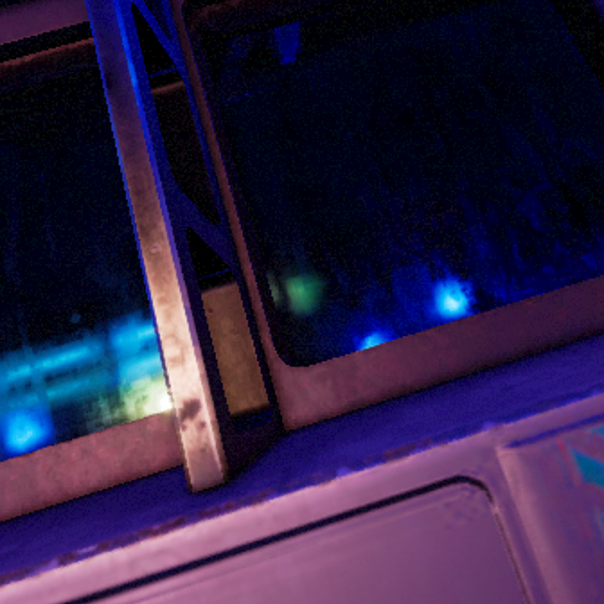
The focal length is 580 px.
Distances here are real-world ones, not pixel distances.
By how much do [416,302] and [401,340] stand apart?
0.24 metres

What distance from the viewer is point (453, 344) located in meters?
1.24

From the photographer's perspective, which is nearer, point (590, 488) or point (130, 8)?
point (590, 488)

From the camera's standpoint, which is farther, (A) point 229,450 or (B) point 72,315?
(B) point 72,315

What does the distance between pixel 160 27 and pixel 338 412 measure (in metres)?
1.09

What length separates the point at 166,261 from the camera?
0.95m

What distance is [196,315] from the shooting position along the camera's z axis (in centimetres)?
94

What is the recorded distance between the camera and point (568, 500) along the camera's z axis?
63cm

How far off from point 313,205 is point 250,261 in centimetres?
32

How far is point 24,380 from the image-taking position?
5.02 feet

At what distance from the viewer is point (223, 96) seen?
1.76m

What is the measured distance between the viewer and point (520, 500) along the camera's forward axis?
0.63 metres

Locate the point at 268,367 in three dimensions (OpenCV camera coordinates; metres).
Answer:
(-0.07, 0.15, 1.28)

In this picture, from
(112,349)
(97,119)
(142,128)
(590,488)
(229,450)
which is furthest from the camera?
(97,119)

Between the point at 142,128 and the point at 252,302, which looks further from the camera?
the point at 252,302

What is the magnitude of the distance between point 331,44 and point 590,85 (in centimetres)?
78

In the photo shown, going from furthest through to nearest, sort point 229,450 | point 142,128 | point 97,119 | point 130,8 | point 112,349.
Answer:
point 97,119 > point 112,349 > point 130,8 > point 142,128 > point 229,450

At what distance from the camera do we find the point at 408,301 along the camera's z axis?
4.84ft

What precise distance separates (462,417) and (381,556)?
0.21 metres

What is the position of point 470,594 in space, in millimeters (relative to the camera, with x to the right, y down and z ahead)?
(186, 322, 609)

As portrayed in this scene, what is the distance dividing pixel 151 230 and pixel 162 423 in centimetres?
48

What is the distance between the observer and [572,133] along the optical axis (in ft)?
5.19

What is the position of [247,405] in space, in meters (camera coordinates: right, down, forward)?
(-0.11, 0.21, 1.18)
